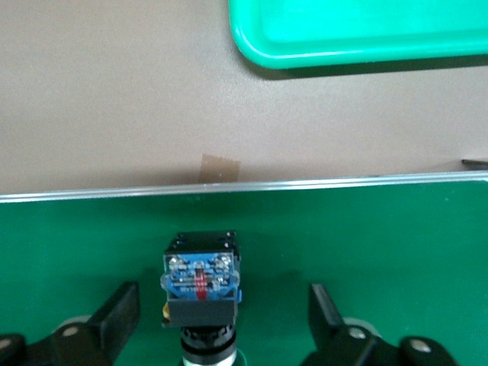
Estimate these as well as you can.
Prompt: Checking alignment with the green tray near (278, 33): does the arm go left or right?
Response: right

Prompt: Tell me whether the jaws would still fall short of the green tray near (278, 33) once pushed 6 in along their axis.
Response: no

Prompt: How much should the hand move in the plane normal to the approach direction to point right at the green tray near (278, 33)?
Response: right 1.4 in / up 6.3 in

